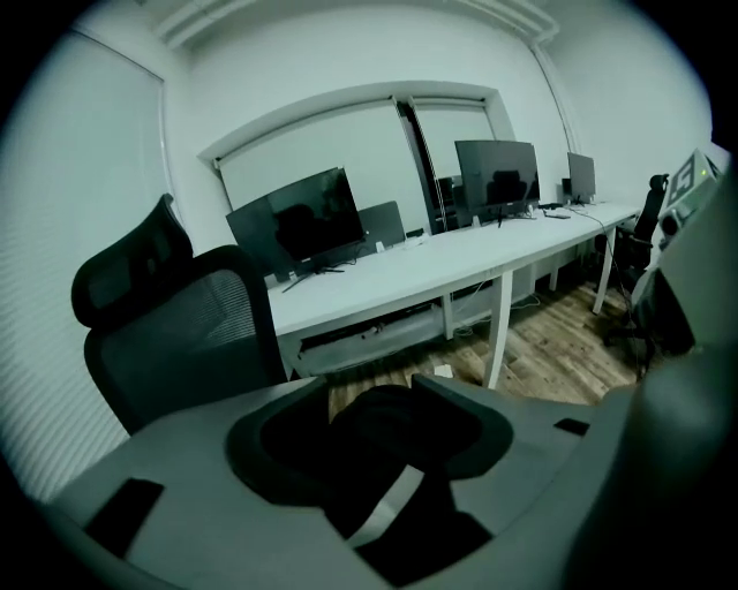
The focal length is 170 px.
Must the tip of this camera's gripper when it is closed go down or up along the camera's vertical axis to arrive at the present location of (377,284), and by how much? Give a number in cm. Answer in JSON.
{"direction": "up", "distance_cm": 8.6}

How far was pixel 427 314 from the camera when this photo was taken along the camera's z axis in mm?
1576

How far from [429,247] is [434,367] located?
801 mm

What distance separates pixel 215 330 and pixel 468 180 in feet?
3.803

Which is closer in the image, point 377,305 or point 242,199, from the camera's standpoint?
point 377,305

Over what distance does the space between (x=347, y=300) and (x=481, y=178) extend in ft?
3.163

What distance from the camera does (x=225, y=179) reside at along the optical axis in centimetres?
90.3

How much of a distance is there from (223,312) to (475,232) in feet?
3.631

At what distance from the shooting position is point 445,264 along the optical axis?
537 mm

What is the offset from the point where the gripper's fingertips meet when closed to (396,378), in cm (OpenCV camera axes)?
(17.6, 52.3, 100.4)

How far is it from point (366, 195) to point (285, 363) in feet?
4.544

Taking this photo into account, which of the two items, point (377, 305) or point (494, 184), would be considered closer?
point (377, 305)

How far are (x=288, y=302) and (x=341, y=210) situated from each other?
0.490 m

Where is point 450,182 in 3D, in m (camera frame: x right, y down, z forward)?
(0.635, -0.877, 1.159)

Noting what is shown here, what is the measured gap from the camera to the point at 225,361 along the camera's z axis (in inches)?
9.80

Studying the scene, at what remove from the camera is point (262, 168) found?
92.8cm

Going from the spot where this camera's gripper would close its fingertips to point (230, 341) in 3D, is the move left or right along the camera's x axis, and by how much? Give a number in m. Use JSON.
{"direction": "left", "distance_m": 0.255}

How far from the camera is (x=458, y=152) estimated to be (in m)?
0.687

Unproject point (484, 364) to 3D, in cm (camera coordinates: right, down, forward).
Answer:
(75.8, 46.3, 97.7)

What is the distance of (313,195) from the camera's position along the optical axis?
2.397 feet

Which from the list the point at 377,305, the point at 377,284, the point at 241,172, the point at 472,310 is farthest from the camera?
the point at 472,310

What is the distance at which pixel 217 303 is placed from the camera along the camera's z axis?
259mm

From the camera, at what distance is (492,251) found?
521 millimetres

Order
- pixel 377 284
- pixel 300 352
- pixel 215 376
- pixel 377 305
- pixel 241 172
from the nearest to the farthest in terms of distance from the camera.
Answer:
pixel 215 376 < pixel 377 305 < pixel 377 284 < pixel 241 172 < pixel 300 352

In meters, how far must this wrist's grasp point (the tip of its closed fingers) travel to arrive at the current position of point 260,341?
0.247

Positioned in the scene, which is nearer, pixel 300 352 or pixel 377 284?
pixel 377 284

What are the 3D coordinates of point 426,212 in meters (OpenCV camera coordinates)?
(0.420, -0.604, 1.186)
